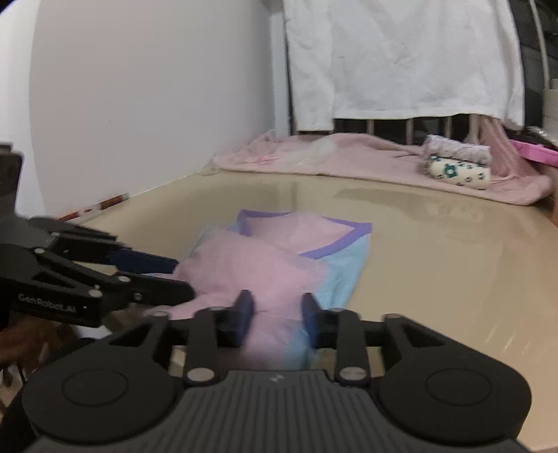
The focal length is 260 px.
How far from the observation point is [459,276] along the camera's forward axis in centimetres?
20.2

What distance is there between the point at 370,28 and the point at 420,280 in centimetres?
78.1

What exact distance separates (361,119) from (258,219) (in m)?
0.581

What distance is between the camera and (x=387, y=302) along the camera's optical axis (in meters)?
0.186

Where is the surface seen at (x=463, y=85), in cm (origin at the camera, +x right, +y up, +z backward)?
(50.4, 41.5, -48.9)

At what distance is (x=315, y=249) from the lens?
258mm

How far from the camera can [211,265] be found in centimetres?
19.2

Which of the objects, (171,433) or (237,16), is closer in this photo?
(171,433)

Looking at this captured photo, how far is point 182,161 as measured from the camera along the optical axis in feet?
2.048

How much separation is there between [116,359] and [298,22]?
0.925 metres

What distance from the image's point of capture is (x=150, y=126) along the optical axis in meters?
0.510

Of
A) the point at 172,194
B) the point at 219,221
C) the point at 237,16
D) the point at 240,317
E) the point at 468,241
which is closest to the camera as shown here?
the point at 240,317

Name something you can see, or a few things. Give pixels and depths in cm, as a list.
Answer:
- white wall (140, 105): 46.6 cm

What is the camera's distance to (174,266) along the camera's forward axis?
0.204 meters

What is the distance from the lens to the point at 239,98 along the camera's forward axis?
0.770 meters

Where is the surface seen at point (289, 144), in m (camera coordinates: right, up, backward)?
(0.031, 0.287, -0.783)

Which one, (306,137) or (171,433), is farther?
(306,137)

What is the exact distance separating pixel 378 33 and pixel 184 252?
0.805m
